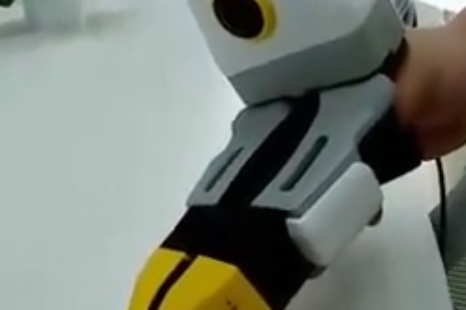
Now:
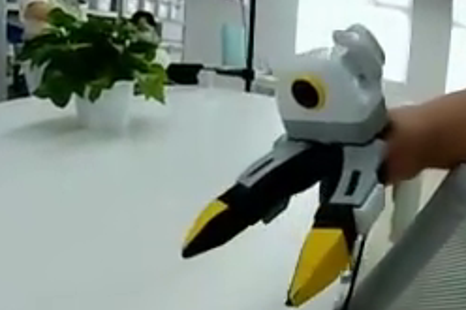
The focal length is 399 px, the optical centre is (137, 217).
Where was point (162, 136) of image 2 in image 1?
[128, 29]
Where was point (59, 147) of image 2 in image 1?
[8, 50]
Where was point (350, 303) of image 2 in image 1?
[448, 215]
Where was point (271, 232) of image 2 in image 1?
hidden
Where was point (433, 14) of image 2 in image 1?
out of view
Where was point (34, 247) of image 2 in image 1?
out of view
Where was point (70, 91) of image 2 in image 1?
out of view
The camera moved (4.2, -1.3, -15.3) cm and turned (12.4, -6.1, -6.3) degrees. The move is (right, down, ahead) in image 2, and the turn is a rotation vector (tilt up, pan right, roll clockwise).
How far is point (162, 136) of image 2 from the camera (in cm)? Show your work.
Match in image 1: (128, 29)
Lens distortion: too large to triangulate
Depth by eye ≈ 93.7 cm
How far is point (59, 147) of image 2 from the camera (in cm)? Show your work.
Match in image 1: (8, 50)
Lens distortion: too large to triangulate
Depth by eye ≈ 82.2 cm
